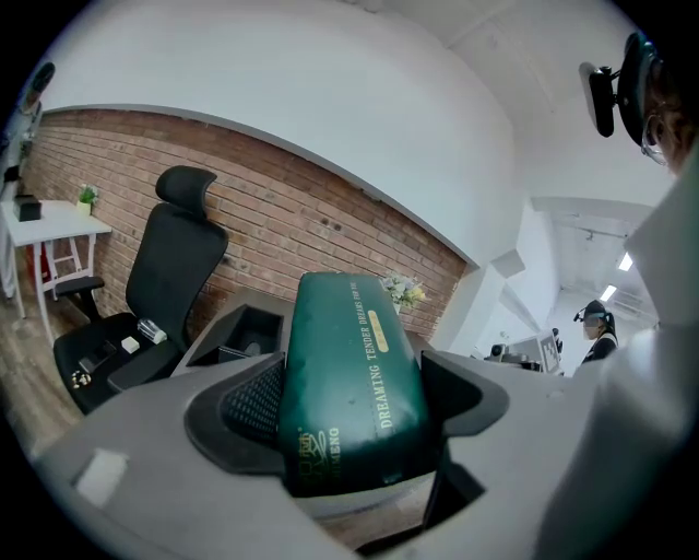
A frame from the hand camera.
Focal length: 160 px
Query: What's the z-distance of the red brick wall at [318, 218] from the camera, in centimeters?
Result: About 75.9 cm
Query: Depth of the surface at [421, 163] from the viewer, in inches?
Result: About 27.6 in
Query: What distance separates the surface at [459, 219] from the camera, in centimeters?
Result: About 86.0 cm
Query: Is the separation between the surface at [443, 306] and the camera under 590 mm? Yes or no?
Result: No
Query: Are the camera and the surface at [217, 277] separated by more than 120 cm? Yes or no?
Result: No
